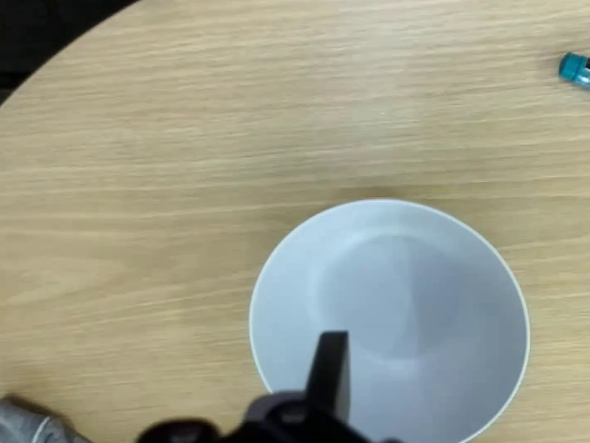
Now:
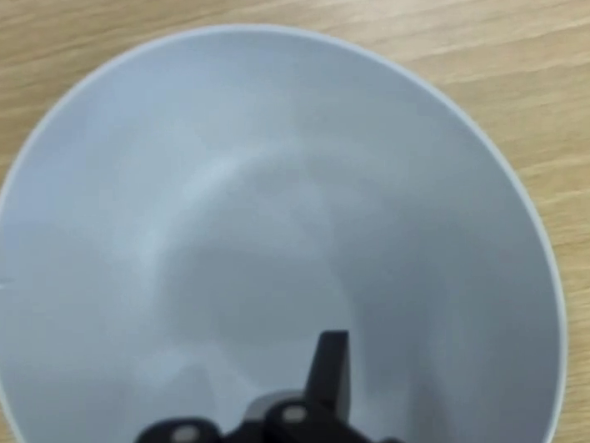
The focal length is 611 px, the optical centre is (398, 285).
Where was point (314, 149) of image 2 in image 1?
[408, 231]
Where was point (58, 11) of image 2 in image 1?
[265, 132]
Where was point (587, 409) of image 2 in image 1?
[534, 368]
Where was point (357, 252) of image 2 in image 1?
[424, 283]
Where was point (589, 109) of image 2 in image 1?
[552, 219]
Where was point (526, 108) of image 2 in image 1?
[520, 214]
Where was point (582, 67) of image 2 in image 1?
[551, 198]
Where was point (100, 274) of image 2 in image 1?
[299, 291]
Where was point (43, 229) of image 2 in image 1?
[285, 275]
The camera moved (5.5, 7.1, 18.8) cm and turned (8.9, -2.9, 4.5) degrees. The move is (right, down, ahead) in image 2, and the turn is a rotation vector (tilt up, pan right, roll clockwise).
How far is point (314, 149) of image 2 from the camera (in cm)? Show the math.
Same point in image 1: (408, 231)
Lens distortion: small
With the camera's turn undone = (408, 231) rotated by (-8.9, 2.9, -4.5) degrees = (438, 324)
Shift in y = 324 - 149 = 175 px
Pixels from centre = 324 - 285 = 39 px
Depth = (focal length * move down - pixels from centre * move ahead) / shift = (611 * 7.1 - 39 * 18.8) / 175 = (4338.1 - 733.2) / 175 = 3604.9 / 175 = 20.6 cm
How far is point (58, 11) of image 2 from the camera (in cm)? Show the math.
Same point in image 1: (265, 132)
Lens distortion: small
With the camera's turn undone = (265, 132) rotated by (-8.9, 2.9, -4.5) degrees = (292, 240)
Shift in x = 292 - 58 = 234 px
Pixels from centre = 292 - 398 = -106 px
Depth = (focal length * move right - pixels from centre * move ahead) / shift = (611 * 5.5 - (-106) * 18.8) / 234 = (3360.5 - (-1992.8)) / 234 = 5353.3 / 234 = 22.9 cm
